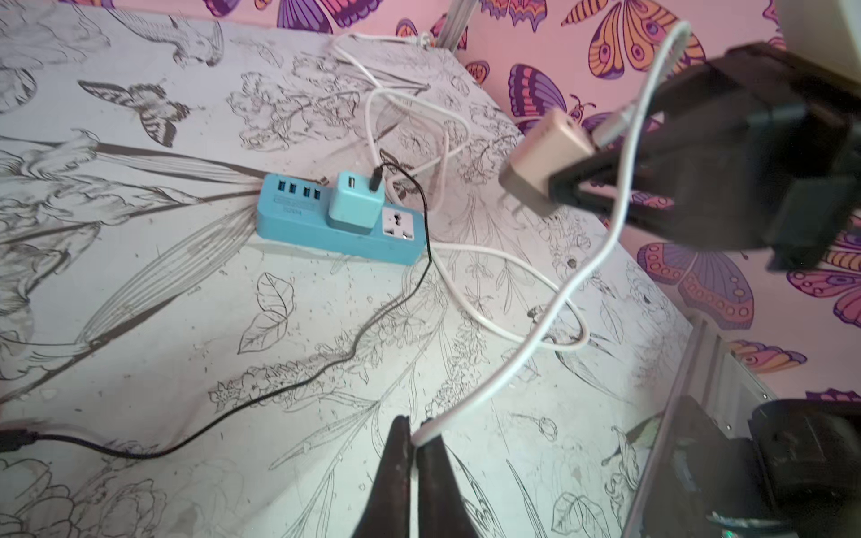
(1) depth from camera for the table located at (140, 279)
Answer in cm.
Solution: About 21.9 cm.
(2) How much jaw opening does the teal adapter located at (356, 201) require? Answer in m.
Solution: 0.041 m or so.
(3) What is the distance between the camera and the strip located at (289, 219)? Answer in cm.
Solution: That's 25.9 cm.
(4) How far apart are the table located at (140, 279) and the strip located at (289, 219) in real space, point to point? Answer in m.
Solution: They're about 0.110 m apart.
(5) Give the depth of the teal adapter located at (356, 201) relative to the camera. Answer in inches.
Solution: 9.7 in or so.
